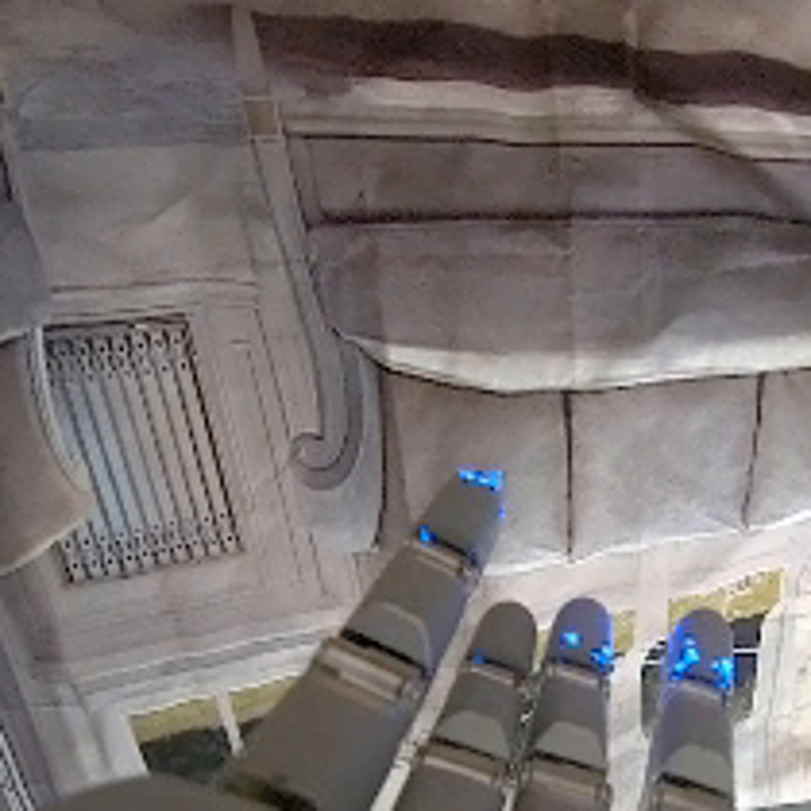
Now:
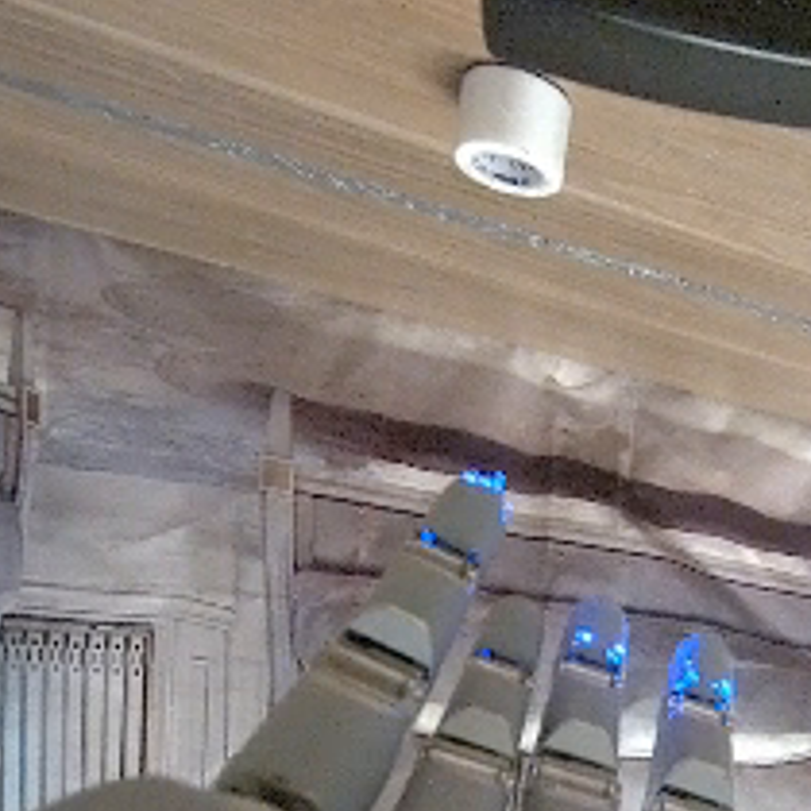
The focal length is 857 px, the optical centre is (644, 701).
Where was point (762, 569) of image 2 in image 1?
[798, 138]
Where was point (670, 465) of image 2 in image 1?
[681, 20]
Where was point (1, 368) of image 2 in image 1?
out of view
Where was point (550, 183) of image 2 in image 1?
out of view
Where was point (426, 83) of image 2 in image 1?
out of view
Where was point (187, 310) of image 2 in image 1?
out of view
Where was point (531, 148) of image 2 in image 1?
out of view
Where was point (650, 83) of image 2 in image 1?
out of view
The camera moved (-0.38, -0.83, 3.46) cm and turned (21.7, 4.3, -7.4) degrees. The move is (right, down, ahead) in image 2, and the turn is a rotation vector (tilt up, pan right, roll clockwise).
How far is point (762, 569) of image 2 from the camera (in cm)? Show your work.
In image 1: (798, 138)
Lens distortion: small, but non-square pixels can throw off triangulation
Depth by eye: about 83.8 cm
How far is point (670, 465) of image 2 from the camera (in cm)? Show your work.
In image 1: (681, 20)
Lens distortion: small, but non-square pixels can throw off triangulation
Depth by eye: about 78.3 cm
